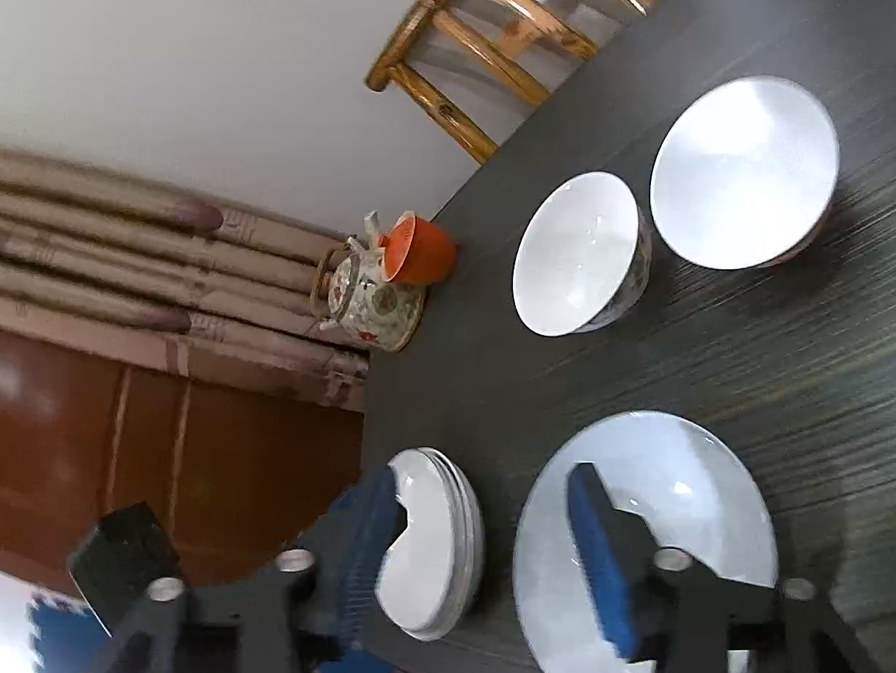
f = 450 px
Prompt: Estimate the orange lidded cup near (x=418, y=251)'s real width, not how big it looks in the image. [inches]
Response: ~3.6 inches

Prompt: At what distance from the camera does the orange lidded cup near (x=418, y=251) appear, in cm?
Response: ~49.3 centimeters

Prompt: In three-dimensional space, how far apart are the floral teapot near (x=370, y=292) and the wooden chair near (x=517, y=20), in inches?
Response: ~15.8 inches

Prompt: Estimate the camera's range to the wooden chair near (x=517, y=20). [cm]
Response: ~45.8 centimeters

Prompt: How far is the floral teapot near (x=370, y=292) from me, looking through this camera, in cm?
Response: ~54.7 centimeters

